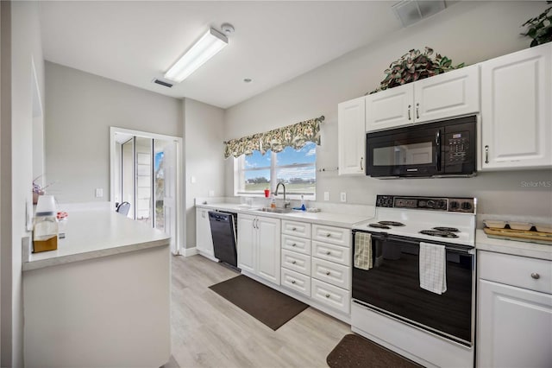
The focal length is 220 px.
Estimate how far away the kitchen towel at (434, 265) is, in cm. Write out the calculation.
Opposite edges: (432, 243), (433, 292)
True span ≈ 33.1 cm
Span in the image = √((433 − 432)² + (292 − 243)²) = 49 px
Depth = focal length × true span / span in the image = 220 × 33.1 / 49 = 148.6 cm
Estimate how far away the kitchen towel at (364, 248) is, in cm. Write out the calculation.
Opposite edges: (364, 232), (363, 269)
True span ≈ 31.6 cm
Span in the image = √((364 − 363)² + (269 − 232)²) = 37 px
Depth = focal length × true span / span in the image = 220 × 31.6 / 37 = 187.9 cm
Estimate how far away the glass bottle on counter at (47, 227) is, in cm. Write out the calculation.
Opposite edges: (45, 195), (45, 251)
True span ≈ 29.8 cm
Span in the image = 251 − 195 = 56 px
Depth = focal length × true span / span in the image = 220 × 29.8 / 56 = 117.1 cm
